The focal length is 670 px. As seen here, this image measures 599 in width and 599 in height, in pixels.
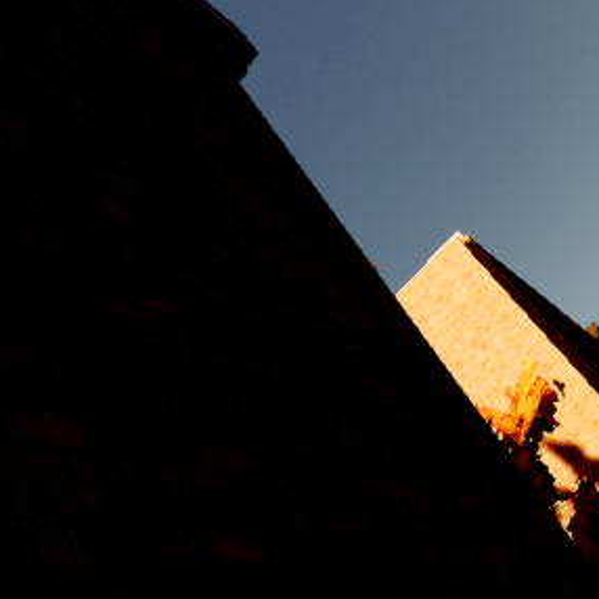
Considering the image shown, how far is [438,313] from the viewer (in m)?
12.2

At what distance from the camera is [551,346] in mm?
10532

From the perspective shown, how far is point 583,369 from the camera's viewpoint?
10.3m

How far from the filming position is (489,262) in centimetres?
1200

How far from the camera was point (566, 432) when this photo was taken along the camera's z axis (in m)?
10.0

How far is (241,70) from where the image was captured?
6.00 meters

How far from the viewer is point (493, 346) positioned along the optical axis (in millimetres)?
11244

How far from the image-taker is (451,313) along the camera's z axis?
12.0 meters

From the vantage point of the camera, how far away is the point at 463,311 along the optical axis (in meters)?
11.8
